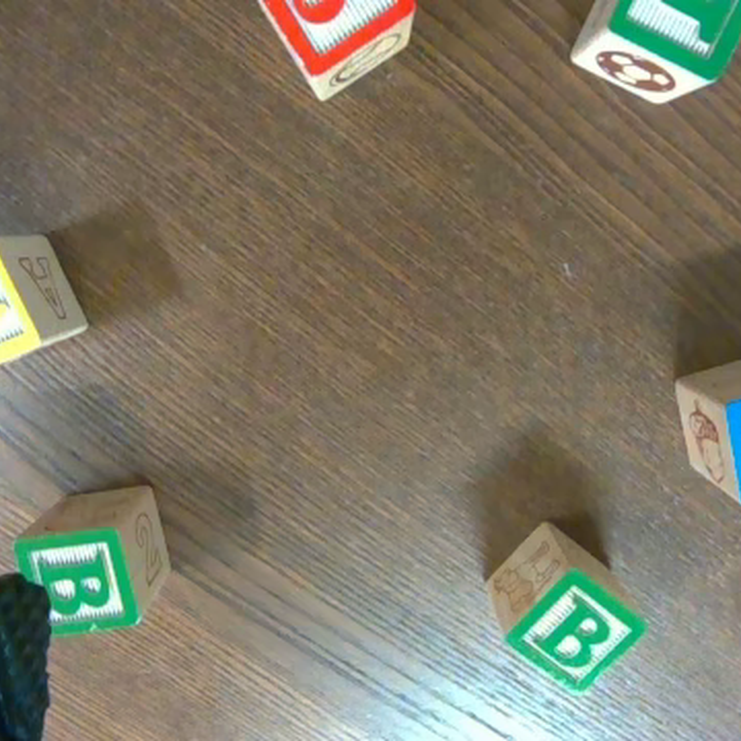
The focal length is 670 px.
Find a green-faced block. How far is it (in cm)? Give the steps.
Pixel: (91, 552)
Edges: (80, 497), (106, 628)
Apparent size = sqrt((106 - 80)**2 + (628 - 497)**2) = 134 px
Real size ~ 4.0 cm
Depth = focal length * real size / apparent size = 670 * 4.0 / 134 = 20.0 cm
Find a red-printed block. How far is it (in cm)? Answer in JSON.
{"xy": [342, 33], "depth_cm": 15.6}
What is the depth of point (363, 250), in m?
0.197
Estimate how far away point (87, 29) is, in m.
0.184
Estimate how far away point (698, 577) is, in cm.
21.8
